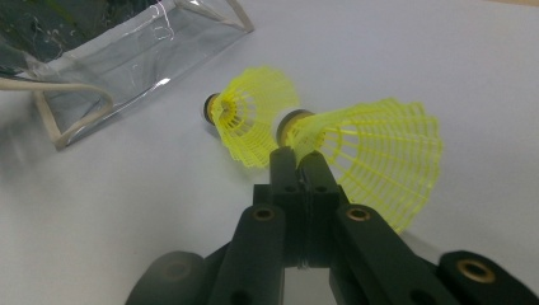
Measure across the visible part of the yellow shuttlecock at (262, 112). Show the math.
Real span ≈ 6.3 cm
Edge pixels: (223, 143), (294, 88)
Span in pixels = √((294 - 223)² + (143 - 88)²) = 90 px
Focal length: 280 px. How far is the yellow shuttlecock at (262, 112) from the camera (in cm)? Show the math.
Distance = focal length · real span / span in pixels = 280 · 6.3 / 90 = 19.6 cm
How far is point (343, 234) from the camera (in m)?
0.07
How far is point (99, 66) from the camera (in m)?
0.37
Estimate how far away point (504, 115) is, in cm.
17.2
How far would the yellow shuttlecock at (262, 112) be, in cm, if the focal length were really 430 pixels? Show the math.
Distance = focal length · real span / span in pixels = 430 · 6.3 / 90 = 30.1 cm
